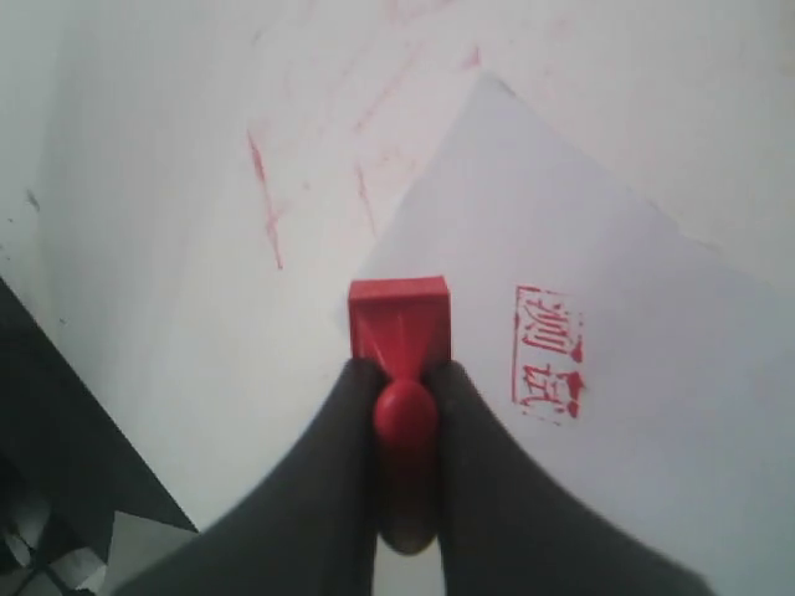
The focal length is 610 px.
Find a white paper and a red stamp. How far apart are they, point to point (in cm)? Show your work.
White paper: at (677, 447), depth ~ 16.0 cm
Red stamp: at (548, 385), depth ~ 17.6 cm
Offset in the image plane ~ 3.2 cm
Depth offset = 17.6 - 16.0 = 1.6 cm
Total distance = sqrt(offset in the image plane**2 + depth offset**2) = sqrt(3.2**2 + 1.6**2) = 3.6 cm
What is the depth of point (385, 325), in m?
0.112
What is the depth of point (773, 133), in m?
0.134
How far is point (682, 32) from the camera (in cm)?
13.9
